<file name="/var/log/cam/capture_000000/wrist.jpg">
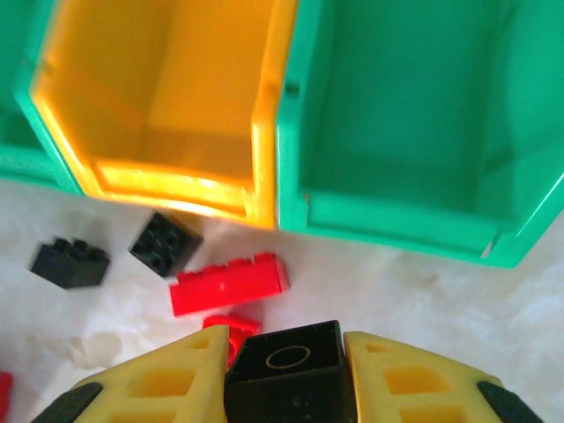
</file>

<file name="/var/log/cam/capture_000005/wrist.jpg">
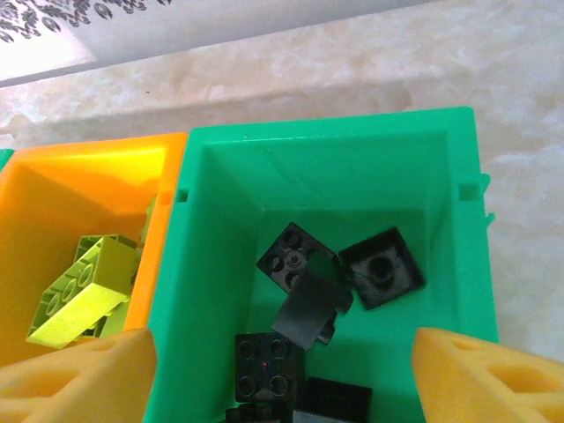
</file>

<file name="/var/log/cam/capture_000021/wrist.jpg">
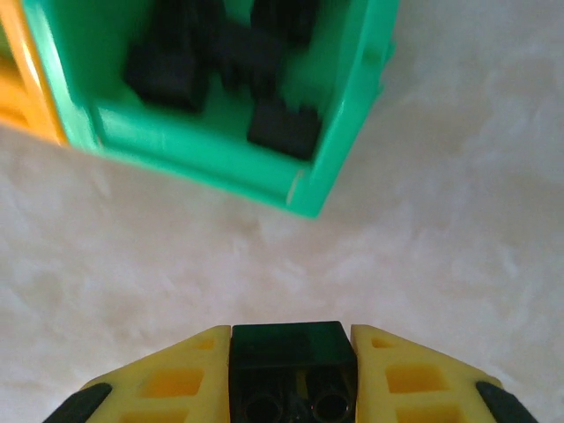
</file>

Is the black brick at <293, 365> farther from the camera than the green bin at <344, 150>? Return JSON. {"result": false}
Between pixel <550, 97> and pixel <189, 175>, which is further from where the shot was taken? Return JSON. {"result": "pixel <550, 97>"}
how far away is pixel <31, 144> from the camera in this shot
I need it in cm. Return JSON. {"result_cm": 19.2}
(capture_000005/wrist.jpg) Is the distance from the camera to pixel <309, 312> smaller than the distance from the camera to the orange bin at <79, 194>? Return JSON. {"result": true}
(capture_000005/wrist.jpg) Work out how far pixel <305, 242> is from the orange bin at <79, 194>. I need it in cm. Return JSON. {"result_cm": 15.2}
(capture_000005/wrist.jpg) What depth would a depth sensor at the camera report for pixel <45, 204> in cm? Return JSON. {"result_cm": 20.9}
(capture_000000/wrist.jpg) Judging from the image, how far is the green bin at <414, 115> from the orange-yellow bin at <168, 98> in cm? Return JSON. {"result_cm": 16.4}
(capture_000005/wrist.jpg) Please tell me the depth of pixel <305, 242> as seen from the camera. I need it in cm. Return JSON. {"result_cm": 18.6}
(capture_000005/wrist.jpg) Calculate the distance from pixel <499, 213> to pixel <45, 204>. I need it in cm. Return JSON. {"result_cm": 26.1}
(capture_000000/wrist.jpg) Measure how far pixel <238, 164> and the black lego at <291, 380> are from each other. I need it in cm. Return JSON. {"result_cm": 16.9}
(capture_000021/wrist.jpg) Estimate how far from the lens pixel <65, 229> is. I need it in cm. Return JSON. {"result_cm": 19.1}
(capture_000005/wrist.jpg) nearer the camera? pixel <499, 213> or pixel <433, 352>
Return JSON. {"result": "pixel <433, 352>"}
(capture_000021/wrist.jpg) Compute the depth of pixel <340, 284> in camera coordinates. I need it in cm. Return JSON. {"result_cm": 19.1}
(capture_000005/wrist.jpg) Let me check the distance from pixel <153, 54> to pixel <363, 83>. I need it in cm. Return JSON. {"result_cm": 21.3}
